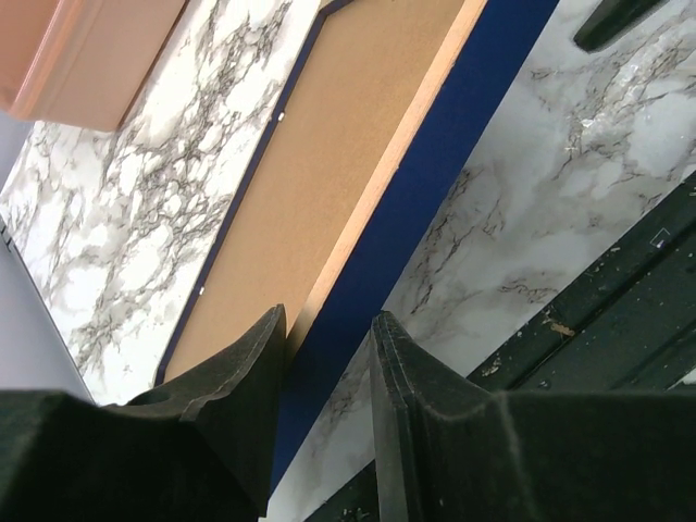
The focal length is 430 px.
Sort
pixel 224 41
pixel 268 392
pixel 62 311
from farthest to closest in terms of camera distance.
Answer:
pixel 62 311 → pixel 224 41 → pixel 268 392

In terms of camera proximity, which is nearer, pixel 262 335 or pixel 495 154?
pixel 262 335

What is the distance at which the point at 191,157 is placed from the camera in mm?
491

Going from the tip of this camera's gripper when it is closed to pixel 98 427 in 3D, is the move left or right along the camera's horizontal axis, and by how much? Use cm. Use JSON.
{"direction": "left", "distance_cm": 1.8}

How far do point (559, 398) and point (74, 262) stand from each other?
27.51 inches

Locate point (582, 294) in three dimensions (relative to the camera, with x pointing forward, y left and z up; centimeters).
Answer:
(30.2, -16.5, -2.0)

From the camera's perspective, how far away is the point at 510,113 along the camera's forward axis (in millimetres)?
326

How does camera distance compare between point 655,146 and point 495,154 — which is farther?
point 495,154

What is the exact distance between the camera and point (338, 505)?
0.393 metres

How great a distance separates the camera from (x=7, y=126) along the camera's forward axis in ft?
2.148

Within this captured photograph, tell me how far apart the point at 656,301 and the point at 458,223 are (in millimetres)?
145

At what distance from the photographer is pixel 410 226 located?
0.428ft

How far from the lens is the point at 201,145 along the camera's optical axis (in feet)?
1.587

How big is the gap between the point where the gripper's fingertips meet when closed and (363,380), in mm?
246

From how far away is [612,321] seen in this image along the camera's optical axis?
11.54 inches

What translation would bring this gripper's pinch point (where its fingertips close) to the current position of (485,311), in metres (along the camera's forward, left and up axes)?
(0.183, -0.111, -0.017)

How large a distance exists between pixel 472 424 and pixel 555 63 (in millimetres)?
345

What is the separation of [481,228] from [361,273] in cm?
22.9

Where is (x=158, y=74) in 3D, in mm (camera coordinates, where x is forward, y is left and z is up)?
(523, 239, 237)

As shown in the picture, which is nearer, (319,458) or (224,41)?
(319,458)

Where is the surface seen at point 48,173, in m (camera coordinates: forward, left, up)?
(0.639, 0.459, 0.141)

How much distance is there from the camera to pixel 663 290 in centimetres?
27.9

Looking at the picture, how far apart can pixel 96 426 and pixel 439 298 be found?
0.324 meters

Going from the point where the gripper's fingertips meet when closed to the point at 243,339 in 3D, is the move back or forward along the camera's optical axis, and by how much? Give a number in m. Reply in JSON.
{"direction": "back", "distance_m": 0.039}

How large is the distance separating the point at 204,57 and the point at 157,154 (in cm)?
13.0

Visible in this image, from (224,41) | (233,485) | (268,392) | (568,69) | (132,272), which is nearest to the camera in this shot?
(233,485)

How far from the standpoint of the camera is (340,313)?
13.5cm
